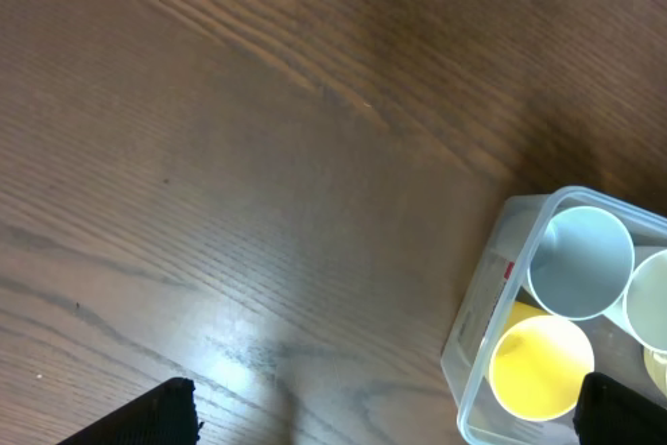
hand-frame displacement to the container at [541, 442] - right 12.5 centimetres, then down 21.4 centimetres, then forward 16.3 centimetres
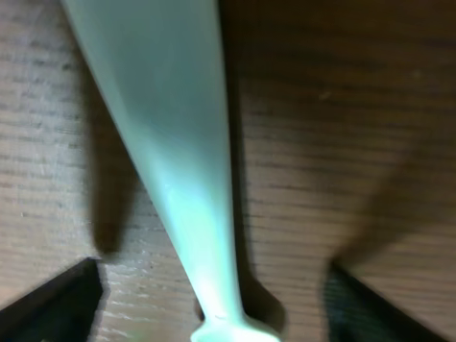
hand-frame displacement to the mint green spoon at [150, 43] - left 0.9 centimetres, then up 6.9 centimetres, then back 1.8 centimetres
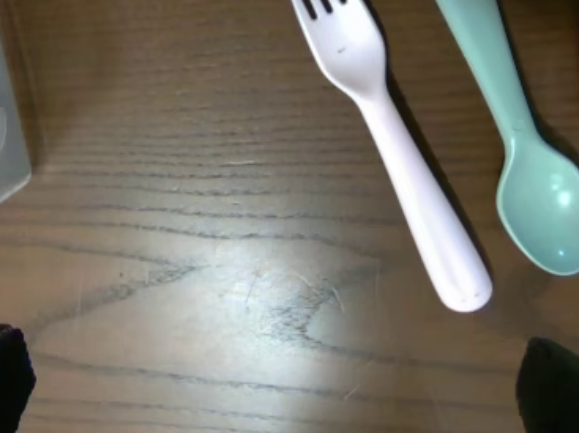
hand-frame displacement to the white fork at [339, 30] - right 2.6 centimetres, then up 4.5 centimetres, then forward 12.5 centimetres
